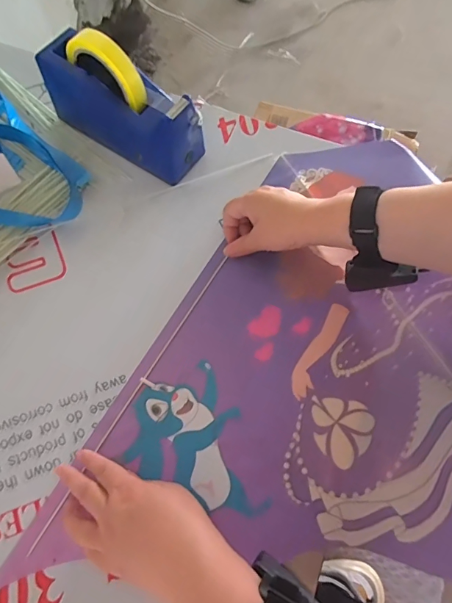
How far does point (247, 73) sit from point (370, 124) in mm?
425

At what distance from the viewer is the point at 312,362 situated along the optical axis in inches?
17.94

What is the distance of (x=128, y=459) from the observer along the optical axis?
41.4 cm

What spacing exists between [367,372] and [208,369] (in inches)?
6.62

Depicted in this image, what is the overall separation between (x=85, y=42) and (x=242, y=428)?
1.465 feet

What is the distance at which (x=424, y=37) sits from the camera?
4.110 feet

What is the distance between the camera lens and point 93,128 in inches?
21.64

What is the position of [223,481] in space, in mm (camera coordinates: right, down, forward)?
(-2, 174, 407)

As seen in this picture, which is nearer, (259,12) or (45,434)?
(45,434)

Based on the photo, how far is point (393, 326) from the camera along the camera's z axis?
0.460 meters

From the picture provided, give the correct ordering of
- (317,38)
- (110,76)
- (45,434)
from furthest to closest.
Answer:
(317,38)
(110,76)
(45,434)

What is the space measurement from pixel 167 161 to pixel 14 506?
0.407 meters

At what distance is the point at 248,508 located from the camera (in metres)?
0.397

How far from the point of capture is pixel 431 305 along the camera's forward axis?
43.8 centimetres

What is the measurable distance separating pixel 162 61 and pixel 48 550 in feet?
4.150

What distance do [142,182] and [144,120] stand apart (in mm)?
77

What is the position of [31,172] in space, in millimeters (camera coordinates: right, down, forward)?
(-252, -167, 548)

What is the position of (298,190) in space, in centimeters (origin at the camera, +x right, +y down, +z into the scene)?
(9.3, -14.1, 54.2)

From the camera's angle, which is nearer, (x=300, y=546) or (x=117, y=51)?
(x=300, y=546)

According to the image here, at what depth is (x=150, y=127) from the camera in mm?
502

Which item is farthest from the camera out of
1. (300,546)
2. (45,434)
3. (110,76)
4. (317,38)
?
(317,38)

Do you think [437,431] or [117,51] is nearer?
[437,431]

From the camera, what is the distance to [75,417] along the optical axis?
1.416ft
